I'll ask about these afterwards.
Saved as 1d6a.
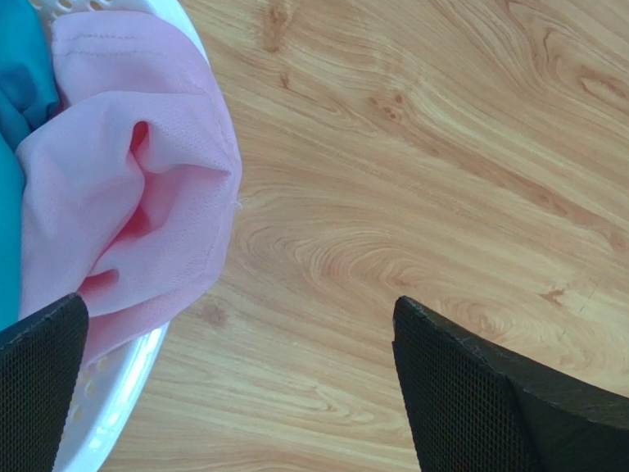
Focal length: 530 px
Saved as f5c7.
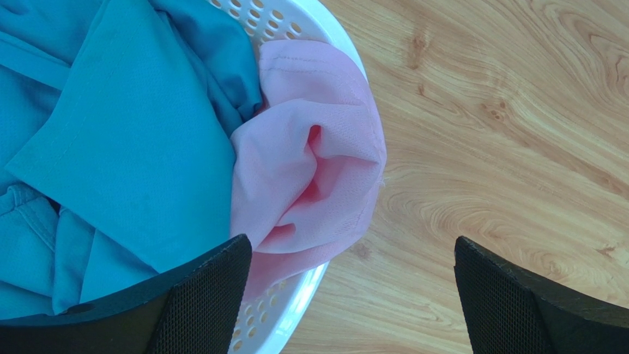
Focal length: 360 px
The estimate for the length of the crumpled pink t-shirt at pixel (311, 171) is 0.12 m.
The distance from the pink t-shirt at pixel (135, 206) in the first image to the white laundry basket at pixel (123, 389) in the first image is 0.07 m.
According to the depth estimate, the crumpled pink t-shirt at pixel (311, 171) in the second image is 0.18 m from the camera.
